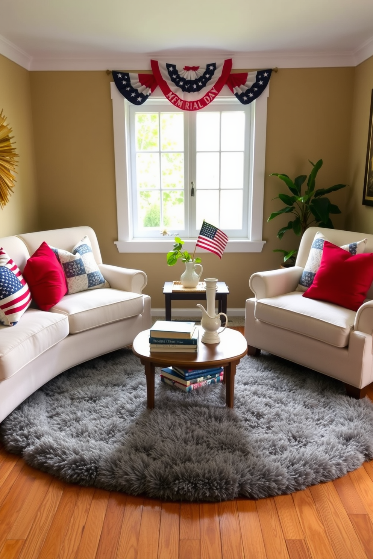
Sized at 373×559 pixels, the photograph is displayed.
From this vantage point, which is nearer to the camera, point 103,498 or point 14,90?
point 103,498

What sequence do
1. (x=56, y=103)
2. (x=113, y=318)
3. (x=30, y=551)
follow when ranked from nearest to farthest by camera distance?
1. (x=30, y=551)
2. (x=113, y=318)
3. (x=56, y=103)

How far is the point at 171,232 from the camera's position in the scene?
4.16 metres

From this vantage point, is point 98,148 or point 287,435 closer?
point 287,435

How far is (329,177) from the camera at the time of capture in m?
3.95

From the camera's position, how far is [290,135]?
152 inches

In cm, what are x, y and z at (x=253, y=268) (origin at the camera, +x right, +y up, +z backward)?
(64, 11, -412)

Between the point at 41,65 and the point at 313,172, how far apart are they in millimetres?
2504

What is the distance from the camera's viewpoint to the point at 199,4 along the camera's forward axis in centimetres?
271

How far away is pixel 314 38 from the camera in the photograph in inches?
131

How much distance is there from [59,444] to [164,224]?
97.8 inches

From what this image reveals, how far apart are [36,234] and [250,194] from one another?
193cm

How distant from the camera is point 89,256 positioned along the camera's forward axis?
3.35 m

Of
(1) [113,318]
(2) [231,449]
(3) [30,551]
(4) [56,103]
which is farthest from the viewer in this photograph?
(4) [56,103]

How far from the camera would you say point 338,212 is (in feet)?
12.1

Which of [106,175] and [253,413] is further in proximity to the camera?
[106,175]

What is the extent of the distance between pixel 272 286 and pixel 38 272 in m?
1.63

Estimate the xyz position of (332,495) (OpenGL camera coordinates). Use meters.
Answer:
(0.63, -0.94, -1.90)

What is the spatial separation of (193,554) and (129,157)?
328 cm

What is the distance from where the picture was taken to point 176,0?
104 inches

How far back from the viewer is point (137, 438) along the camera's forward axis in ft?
7.08

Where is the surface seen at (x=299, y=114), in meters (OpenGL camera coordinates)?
(0.99, 1.46, -3.83)

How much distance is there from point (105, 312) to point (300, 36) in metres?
2.53
